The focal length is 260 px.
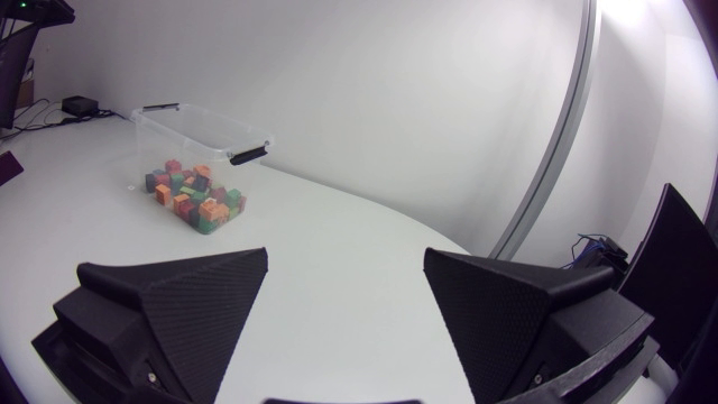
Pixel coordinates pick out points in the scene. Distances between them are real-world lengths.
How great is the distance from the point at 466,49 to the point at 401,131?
1.129ft

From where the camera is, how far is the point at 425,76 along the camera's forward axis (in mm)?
687

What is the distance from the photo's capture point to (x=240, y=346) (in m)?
0.258

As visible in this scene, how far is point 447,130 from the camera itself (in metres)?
0.748

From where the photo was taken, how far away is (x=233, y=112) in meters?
0.742

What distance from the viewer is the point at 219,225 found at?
17.40 inches

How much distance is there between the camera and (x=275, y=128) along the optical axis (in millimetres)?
762

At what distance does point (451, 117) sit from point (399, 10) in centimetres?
36.7

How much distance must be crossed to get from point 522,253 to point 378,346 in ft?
2.969

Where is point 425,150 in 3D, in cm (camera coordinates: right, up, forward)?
(24.3, 12.1, 77.6)

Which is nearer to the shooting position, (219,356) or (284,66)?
(219,356)

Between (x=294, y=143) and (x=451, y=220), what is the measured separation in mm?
606

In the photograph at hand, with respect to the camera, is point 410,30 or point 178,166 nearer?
point 178,166

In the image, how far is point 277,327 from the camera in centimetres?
30.9

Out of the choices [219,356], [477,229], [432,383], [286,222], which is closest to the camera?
[219,356]

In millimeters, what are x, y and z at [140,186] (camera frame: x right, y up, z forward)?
(-478, 5, 443)

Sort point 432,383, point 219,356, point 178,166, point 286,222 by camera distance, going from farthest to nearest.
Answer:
point 286,222, point 178,166, point 432,383, point 219,356

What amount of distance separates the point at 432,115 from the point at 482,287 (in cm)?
74.8

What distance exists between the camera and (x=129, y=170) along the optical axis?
1.558 ft

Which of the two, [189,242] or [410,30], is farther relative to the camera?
[410,30]

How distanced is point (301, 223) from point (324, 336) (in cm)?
28.9

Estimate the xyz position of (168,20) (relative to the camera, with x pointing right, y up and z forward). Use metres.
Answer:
(-0.653, 0.612, 0.597)

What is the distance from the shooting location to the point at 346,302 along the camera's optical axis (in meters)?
0.399
